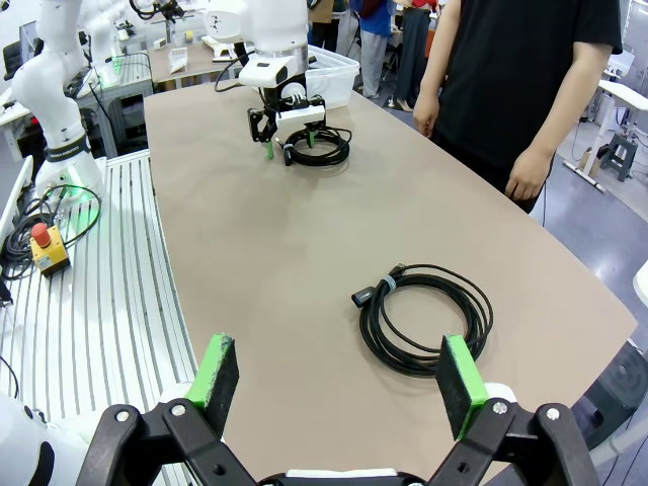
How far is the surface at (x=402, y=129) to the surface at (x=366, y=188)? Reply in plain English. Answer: Estimated: 29.5 cm.
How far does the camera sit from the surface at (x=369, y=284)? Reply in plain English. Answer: The camera is 46.8 cm from the surface at (x=369, y=284).
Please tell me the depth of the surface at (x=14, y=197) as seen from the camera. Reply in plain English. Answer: The surface at (x=14, y=197) sits about 72.8 cm away.
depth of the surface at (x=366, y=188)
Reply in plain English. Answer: The depth is 62.9 cm.
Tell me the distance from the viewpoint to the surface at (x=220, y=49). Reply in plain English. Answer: Roughly 196.7 cm.
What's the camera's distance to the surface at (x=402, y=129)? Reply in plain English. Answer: Around 83.0 cm.
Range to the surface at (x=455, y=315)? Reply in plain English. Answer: I'd estimate 43.6 cm.
